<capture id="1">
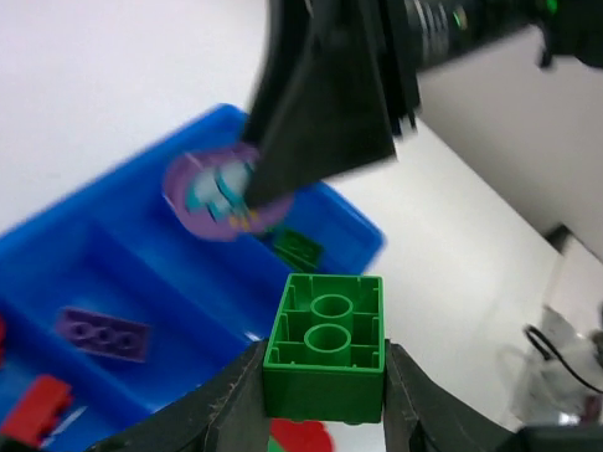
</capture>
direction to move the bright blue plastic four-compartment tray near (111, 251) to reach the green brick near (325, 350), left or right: right
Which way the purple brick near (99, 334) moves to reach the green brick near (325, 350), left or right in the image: right.
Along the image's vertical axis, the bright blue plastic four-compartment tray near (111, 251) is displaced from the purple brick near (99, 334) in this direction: up.
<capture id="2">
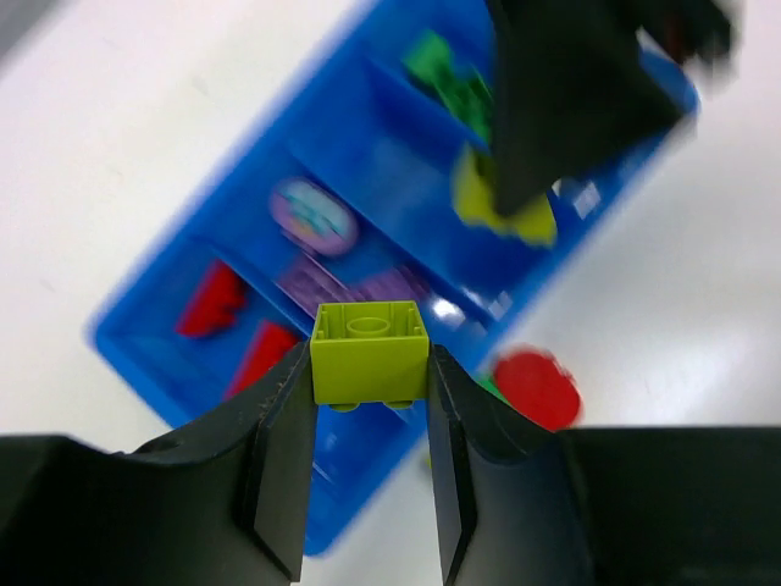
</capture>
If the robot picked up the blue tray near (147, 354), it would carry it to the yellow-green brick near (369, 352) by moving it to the right in the frame.
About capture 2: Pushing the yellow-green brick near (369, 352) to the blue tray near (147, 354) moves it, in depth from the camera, farther
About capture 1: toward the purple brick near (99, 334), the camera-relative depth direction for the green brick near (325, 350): farther
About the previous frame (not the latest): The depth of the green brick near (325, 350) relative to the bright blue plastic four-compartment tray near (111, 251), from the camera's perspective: closer.
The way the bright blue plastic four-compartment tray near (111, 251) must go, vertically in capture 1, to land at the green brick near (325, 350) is down.
